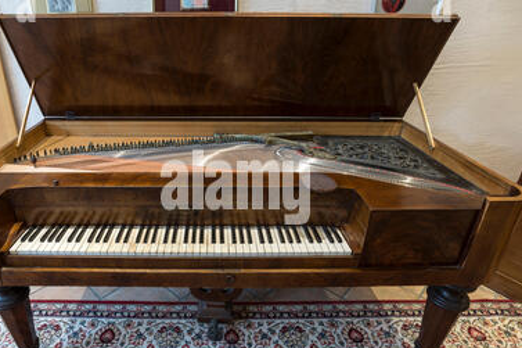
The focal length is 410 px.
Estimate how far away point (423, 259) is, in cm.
130.7
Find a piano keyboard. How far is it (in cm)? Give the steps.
Location: (179, 241)
Edges: (15, 241), (345, 241)
Apparent size = 345 - 15 = 330 px
Physical size: about 107.7 cm
Distance from the camera = focal length * physical size / apparent size = 410 * 107.7 / 330 = 133.8 cm
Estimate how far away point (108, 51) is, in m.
1.546
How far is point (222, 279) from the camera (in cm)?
132.3
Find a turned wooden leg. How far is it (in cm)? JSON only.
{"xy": [438, 320], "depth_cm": 147.8}
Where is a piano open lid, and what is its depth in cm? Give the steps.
Location: (227, 63)
Edges: (20, 63), (435, 58)
Apparent size = sqrt((435 - 20)^2 + (63 - 58)^2) = 415 px
Physical size: about 162.6 cm
Distance from the camera = focal length * physical size / apparent size = 410 * 162.6 / 415 = 160.6 cm
